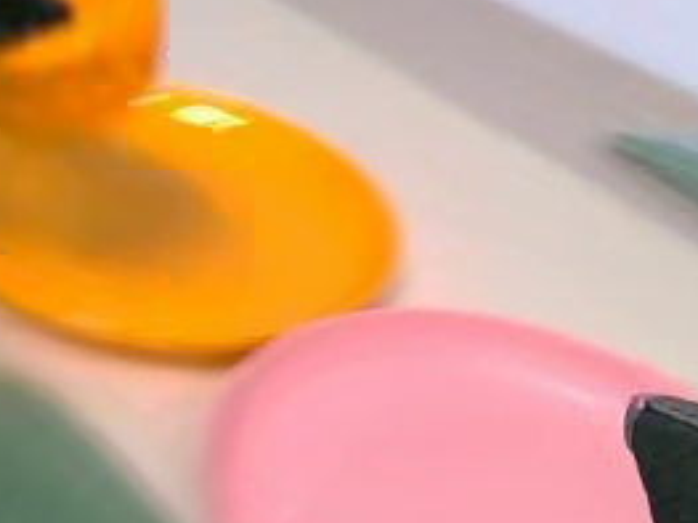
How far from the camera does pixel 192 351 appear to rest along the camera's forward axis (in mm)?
355

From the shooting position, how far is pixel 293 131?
0.500m

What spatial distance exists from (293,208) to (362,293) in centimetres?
6.8

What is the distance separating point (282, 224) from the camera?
1.501 feet

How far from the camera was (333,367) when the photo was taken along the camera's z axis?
370 mm

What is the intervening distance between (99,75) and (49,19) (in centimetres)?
2.5

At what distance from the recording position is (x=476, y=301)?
1.479ft

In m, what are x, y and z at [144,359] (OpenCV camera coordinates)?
(-0.071, 0.034, 0.358)

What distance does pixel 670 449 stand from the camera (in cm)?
9.8

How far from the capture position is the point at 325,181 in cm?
48.0

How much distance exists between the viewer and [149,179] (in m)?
0.463

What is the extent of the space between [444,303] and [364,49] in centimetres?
29.6

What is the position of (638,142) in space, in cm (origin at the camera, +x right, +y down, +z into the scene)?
(15.7, -6.4, 63.2)

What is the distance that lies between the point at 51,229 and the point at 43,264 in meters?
0.027

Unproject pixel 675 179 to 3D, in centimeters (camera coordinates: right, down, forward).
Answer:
(16.8, -4.1, 60.0)

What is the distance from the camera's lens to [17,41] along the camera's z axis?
282 mm
